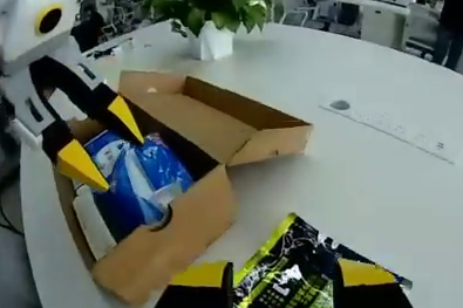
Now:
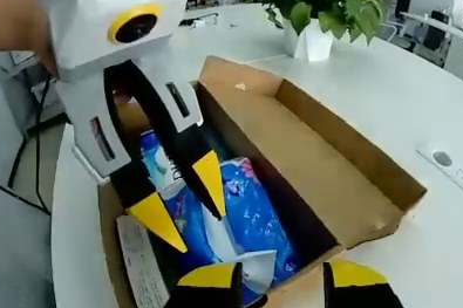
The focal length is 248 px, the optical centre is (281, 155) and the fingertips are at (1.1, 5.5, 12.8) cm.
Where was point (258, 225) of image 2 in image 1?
[170, 175]
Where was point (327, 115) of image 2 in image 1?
[223, 93]
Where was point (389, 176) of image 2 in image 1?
[278, 123]
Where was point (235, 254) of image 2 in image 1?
[152, 193]
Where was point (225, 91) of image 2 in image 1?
[139, 95]
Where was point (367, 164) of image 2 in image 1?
[257, 119]
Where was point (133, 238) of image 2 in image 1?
[85, 211]
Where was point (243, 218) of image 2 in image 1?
[158, 172]
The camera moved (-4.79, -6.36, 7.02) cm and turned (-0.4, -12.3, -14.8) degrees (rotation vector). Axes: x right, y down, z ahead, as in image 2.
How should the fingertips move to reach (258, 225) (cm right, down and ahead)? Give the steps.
In image 1: (170, 175)
Lens distortion: small
Without the rotation = (170, 175) rotated by (0.4, 12.3, 14.8) degrees = (228, 151)
Disparity in y = 151 − 225 = -74 px
Pixels from centre = 151 − 155 = -4 px
Depth = (focal length × move down − pixels from centre × move ahead) / disparity = (248 × (-6.36) − (-4) × 7.02) / (-74) = (-1577.28 − (-28.08)) / (-74) = -1549.2 / (-74) = 20.9 cm
Right of the camera ≈ -2.0 cm
Down from the camera ≈ 6.1 cm
Offset = (right, down, depth) − fingertips = (-2.0, 6.1, 20.9) − (1.1, 5.5, 12.8) = (-3.1, 0.6, 8.1) cm
Between the fingers? no
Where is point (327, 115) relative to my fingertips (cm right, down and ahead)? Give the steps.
In image 1: (223, 93)
Lens distortion: too large to triangulate
Estimated depth ≈ 35.5 cm
Right of the camera = (x − centre x) × depth / focal length = (327 − 281) × 35.5 / 248 = 6.6 cm
Down from the camera = (y − centre y) × depth / focal length = (115 − 155) × 35.5 / 248 = -5.7 cm
Offset = (right, down, depth) − fingertips = (6.6, -5.7, 35.5) − (1.1, 5.5, 12.8) = (5.5, -11.2, 22.7) cm
Between the fingers? no
